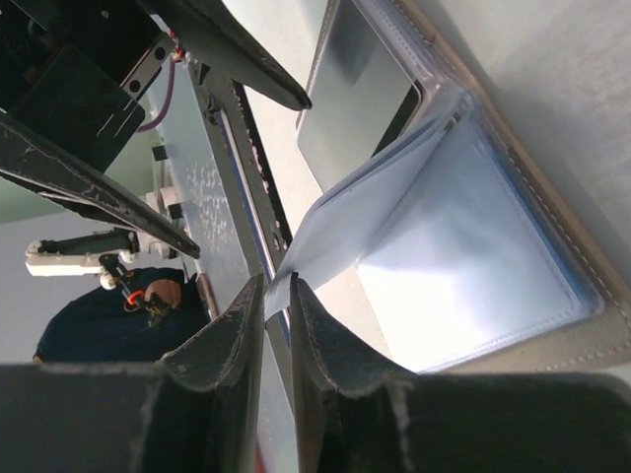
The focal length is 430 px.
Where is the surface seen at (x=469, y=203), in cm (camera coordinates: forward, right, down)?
(13.0, 4.6, -1.0)

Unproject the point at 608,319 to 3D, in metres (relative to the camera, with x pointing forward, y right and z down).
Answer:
(0.107, 0.070, 0.020)

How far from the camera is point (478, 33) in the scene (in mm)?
124

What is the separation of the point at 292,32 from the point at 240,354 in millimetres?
194

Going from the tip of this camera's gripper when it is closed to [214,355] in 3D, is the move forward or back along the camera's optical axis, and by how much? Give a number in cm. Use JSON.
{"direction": "back", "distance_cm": 6.9}

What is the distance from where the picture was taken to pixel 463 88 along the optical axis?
12.7 centimetres

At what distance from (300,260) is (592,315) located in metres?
0.082

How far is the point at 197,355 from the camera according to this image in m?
0.079

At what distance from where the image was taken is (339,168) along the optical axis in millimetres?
191

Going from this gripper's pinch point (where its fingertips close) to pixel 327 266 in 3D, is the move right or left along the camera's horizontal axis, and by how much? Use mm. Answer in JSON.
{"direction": "right", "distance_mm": 19}

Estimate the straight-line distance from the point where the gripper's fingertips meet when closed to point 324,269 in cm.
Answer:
2.8

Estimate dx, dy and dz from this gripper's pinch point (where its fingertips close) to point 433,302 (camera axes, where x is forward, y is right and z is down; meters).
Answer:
(0.009, 0.056, 0.007)

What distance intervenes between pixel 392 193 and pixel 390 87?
36mm

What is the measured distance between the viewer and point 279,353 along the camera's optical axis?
391mm

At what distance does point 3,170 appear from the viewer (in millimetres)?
138

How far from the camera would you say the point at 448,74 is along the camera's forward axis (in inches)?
5.13

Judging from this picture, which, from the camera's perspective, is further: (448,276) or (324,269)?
(324,269)

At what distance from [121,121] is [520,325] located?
0.181 meters

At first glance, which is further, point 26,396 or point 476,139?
point 476,139

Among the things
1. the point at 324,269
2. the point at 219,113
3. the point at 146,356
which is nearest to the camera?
the point at 324,269

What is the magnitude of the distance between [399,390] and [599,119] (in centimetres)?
9.8

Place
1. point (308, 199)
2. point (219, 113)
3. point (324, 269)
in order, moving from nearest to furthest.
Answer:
1. point (324, 269)
2. point (308, 199)
3. point (219, 113)

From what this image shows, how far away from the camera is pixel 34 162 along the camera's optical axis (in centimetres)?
14.0

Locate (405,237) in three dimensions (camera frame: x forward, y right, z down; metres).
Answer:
(0.162, 0.033, 0.001)

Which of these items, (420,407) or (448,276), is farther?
(448,276)

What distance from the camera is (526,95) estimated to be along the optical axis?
11.5cm
